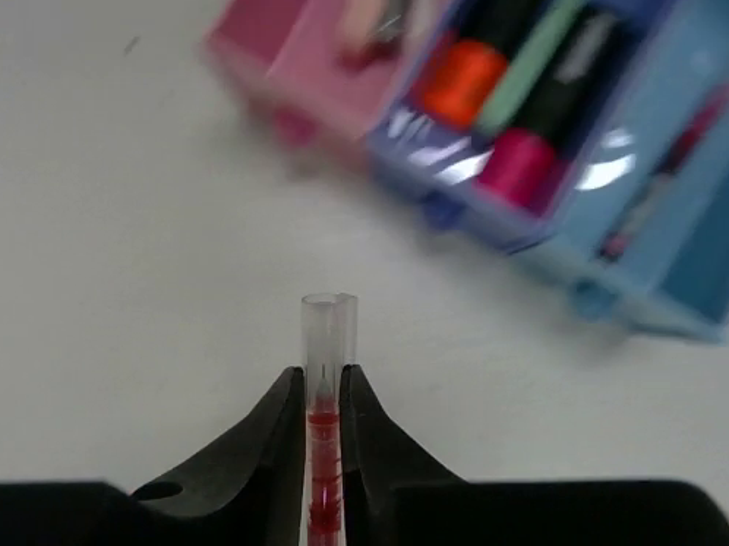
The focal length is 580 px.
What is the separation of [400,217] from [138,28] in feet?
0.536

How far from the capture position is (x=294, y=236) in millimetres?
287

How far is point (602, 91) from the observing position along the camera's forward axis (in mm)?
256

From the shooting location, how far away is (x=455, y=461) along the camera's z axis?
0.280m

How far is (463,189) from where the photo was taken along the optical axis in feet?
0.699

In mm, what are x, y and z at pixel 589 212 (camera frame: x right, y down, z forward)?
(106, -28, 278)

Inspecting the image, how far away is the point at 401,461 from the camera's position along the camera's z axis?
8.4 centimetres

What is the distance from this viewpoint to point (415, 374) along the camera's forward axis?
0.282m

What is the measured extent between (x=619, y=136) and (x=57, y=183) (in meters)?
0.277

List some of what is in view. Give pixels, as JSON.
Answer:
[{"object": "thin red pen", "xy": [328, 337]}]

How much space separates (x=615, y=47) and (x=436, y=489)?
0.937 feet

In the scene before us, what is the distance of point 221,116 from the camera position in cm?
29.1

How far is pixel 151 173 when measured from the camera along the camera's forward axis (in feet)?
0.951

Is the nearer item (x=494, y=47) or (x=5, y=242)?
(x=494, y=47)

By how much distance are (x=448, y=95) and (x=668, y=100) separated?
10.6 cm

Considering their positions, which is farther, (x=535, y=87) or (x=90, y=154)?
(x=90, y=154)

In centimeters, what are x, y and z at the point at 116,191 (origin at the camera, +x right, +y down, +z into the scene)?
(-12.5, -4.1, 29.0)
